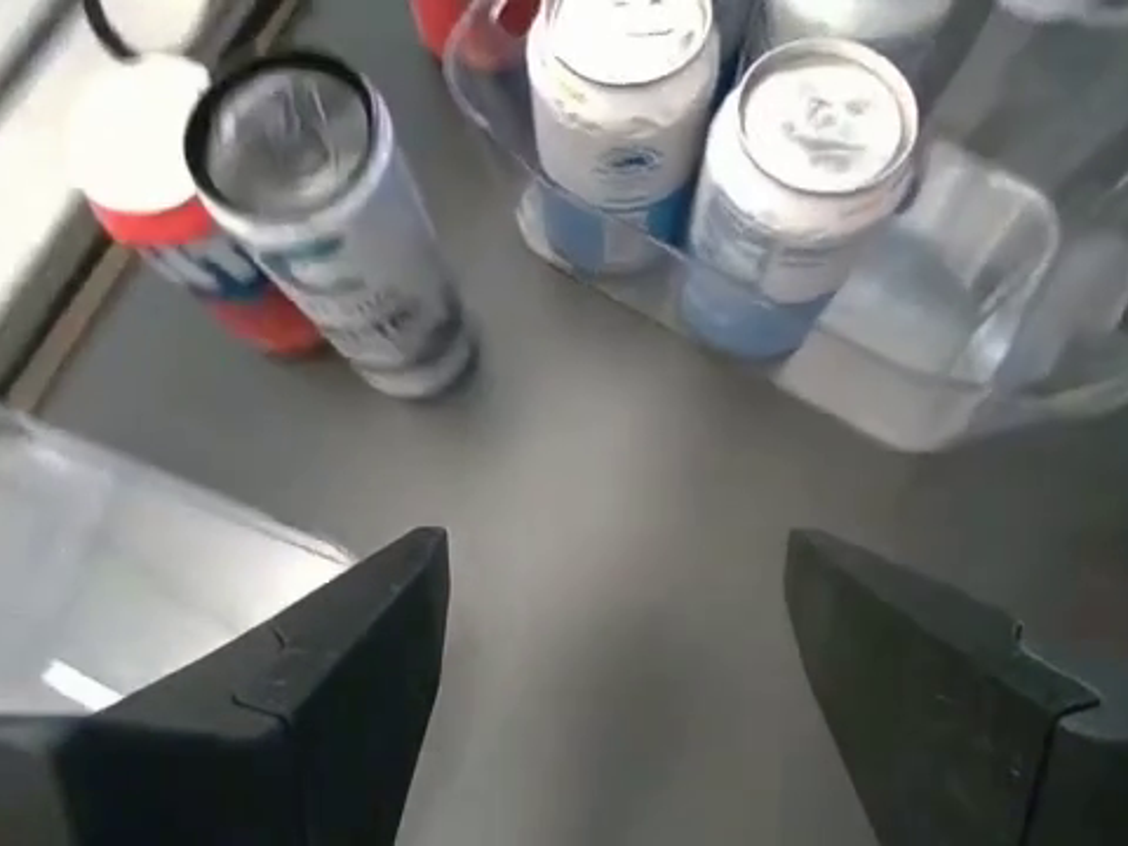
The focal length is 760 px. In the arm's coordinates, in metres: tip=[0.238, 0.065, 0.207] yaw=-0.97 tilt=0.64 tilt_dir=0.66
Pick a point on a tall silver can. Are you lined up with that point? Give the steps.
Tall silver can: at (301, 175)
Spot straight below the gripper: (612, 627)
Offset right in the image ~ -0.083 m
Offset up in the image ~ 0.112 m
Image right, in the arm's axes = (cos(yaw), sin(yaw)) = (cos(-0.97), sin(-0.97)) = (0.565, -0.825)
Image up, in the arm's axes = (-sin(yaw), cos(yaw)) = (0.825, 0.565)
Move = offset right * image right + offset up * image up = -0.083 * (0.565, -0.825) + 0.112 * (0.825, 0.565) = (0.046, 0.132) m
Goal = tip + move = (0.238, 0.065) + (0.046, 0.132) = (0.284, 0.197) m
Length of the move = sqrt(0.046**2 + 0.132**2) = 0.140 m
Lined up (within 0.02 m)? 0.140 >= 0.02, so no
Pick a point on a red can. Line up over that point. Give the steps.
Red can: at (139, 102)
Spot straight below the gripper: (612, 627)
Offset right in the image ~ -0.155 m
Offset up in the image ~ 0.163 m
Image right, in the arm's axes = (cos(yaw), sin(yaw)) = (cos(-0.97), sin(-0.97)) = (0.565, -0.825)
Image up, in the arm's axes = (-sin(yaw), cos(yaw)) = (0.825, 0.565)
Move = offset right * image right + offset up * image up = -0.155 * (0.565, -0.825) + 0.163 * (0.825, 0.565) = (0.047, 0.220) m
Goal = tip + move = (0.238, 0.065) + (0.047, 0.220) = (0.285, 0.285) m
Length of the move = sqrt(0.047**2 + 0.220**2) = 0.225 m
Lined up before the move (within 0.02 m)? 0.225 >= 0.02, so no
